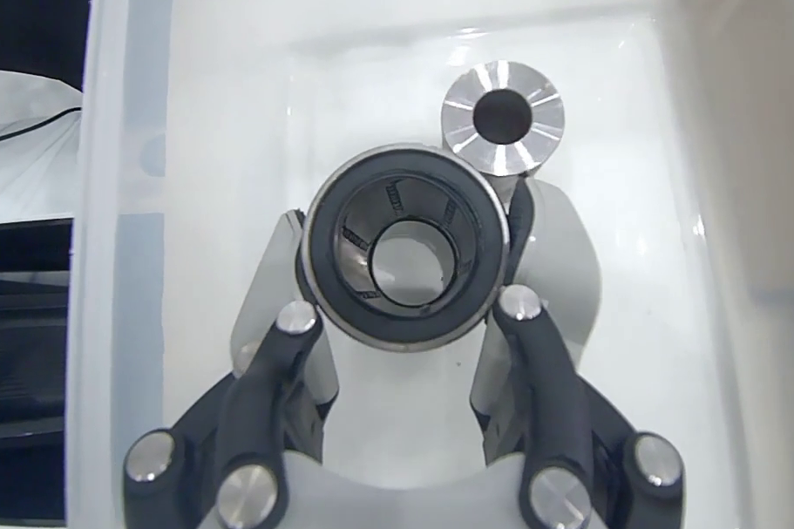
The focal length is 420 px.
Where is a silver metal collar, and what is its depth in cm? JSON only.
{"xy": [464, 118], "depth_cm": 13.0}
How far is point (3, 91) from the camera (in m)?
0.560
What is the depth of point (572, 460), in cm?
6.1
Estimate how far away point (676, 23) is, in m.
0.172
